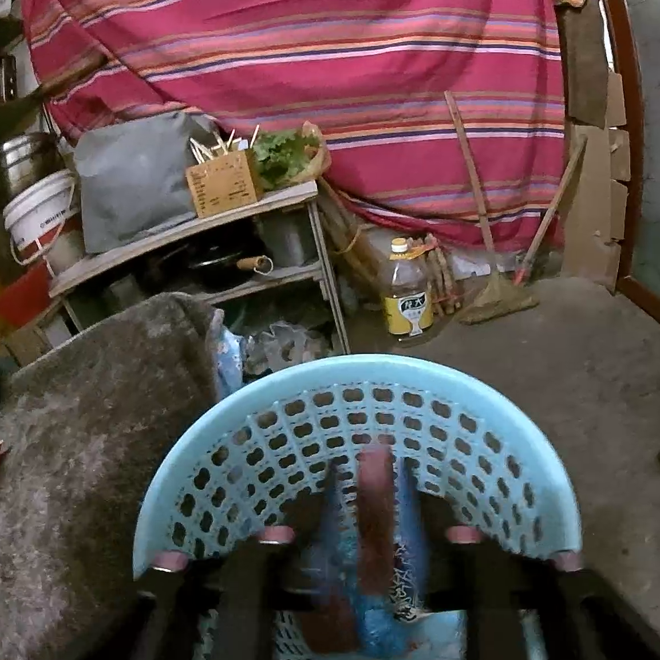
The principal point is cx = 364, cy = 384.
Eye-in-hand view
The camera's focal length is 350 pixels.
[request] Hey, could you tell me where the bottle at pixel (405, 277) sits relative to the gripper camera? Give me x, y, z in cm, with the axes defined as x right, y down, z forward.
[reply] (11.3, -29.1, 101.4)
